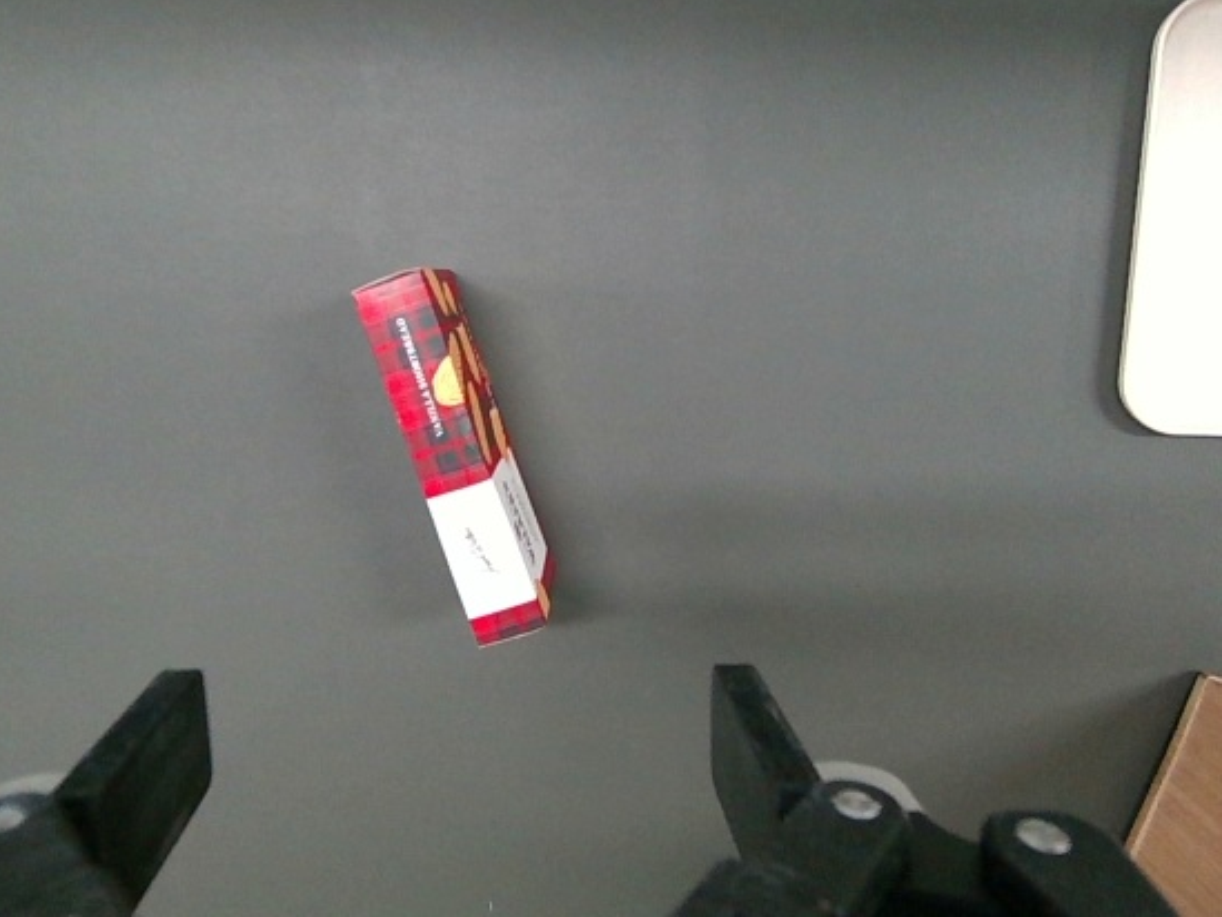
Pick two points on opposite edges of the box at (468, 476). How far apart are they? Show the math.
Actual size ≈ 21.2 cm
Opposite edges: (398, 272), (522, 634)
Size in the image = √((522 - 398)² + (634 - 272)²) = 383 px
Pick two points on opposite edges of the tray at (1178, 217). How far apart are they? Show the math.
Actual size ≈ 25.3 cm
Opposite edges: (1168, 14), (1168, 435)
Size in the image = 435 - 14 = 421 px
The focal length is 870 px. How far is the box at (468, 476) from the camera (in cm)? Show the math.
Distance = focal length × actual size / size in the image = 870 × 21.2 / 383 = 48.2 cm
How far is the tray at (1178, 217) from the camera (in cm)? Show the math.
Distance = focal length × actual size / size in the image = 870 × 25.3 / 421 = 52.3 cm
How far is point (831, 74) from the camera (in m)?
0.533
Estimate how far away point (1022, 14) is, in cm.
52.0
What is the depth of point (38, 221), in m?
0.580
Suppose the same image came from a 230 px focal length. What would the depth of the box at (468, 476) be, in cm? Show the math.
Distance = focal length × actual size / size in the image = 230 × 21.2 / 383 = 12.7 cm
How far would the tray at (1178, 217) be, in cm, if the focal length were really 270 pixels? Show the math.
Distance = focal length × actual size / size in the image = 270 × 25.3 / 421 = 16.2 cm
